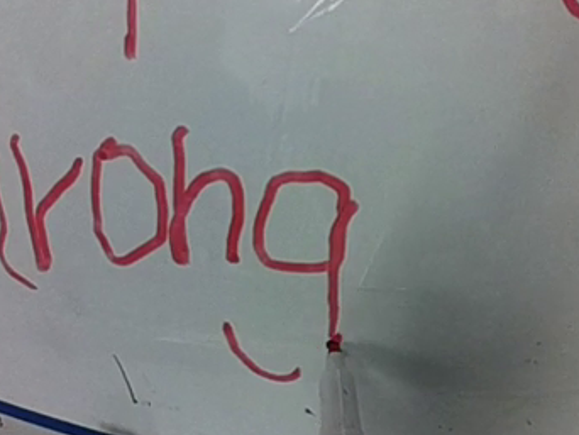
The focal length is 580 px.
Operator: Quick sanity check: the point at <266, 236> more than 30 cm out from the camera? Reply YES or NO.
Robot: NO.
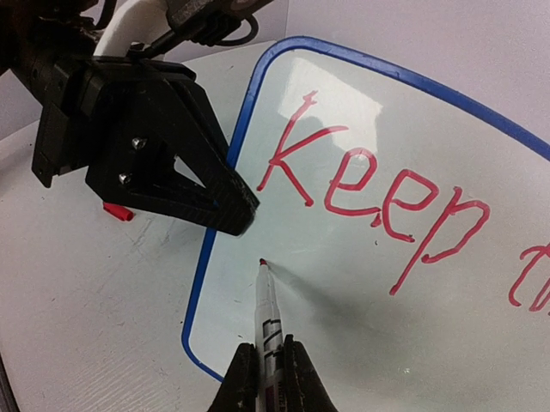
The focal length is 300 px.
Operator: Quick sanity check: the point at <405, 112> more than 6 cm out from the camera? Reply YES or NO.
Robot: YES.
